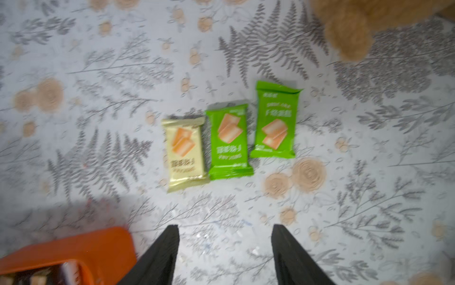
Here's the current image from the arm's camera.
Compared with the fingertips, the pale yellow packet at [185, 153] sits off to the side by 51 mm to the left.
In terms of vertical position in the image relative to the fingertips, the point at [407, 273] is further down.
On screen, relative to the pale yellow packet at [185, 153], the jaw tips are lower.
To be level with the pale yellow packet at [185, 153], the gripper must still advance 107 mm.
